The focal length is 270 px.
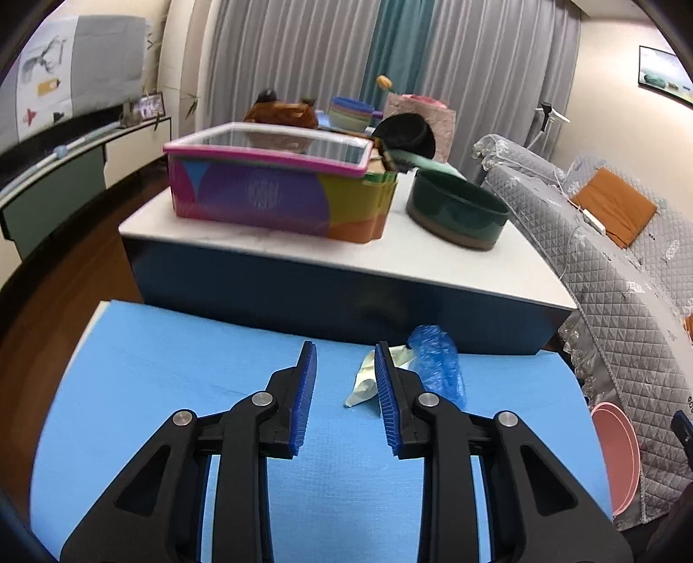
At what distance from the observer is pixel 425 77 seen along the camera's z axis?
143.7 cm

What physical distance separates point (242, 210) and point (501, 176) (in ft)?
4.847

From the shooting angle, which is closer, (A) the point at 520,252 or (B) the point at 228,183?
(B) the point at 228,183

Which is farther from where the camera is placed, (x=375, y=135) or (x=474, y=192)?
(x=375, y=135)

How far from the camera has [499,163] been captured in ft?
4.276

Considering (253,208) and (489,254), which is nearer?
(253,208)

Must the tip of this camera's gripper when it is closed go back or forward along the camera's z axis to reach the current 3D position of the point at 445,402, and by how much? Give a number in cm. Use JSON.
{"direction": "back", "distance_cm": 5.7}

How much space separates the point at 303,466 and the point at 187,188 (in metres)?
0.285

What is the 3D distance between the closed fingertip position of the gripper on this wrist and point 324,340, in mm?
166

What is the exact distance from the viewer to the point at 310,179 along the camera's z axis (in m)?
0.220

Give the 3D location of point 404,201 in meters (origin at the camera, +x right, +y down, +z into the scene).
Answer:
(0.088, -0.123, 0.387)

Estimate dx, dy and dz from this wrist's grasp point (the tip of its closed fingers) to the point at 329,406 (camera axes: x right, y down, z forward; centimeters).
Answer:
(-1.6, 8.2, 10.1)

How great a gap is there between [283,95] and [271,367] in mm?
1992

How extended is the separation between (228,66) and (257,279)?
6.942 feet

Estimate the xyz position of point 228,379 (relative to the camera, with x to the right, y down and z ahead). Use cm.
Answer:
(-11.6, 9.5, 23.0)

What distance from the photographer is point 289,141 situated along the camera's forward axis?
0.293 m

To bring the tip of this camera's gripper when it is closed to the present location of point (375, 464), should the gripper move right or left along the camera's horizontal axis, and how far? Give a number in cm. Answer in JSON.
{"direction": "right", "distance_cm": 2.5}

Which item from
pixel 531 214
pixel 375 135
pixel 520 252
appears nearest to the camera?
pixel 520 252

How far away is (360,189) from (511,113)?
226.3 cm

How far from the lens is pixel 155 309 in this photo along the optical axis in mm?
266

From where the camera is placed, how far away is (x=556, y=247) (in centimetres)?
80.6

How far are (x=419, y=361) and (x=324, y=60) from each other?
2.022 m

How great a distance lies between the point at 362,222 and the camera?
0.820 ft

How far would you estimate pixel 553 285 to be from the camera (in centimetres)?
29.7

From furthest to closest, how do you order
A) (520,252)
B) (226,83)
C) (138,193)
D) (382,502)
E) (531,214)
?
(226,83)
(138,193)
(531,214)
(520,252)
(382,502)

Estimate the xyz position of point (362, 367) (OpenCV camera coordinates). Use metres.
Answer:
(0.016, 0.085, 0.256)

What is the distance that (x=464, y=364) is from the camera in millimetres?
294
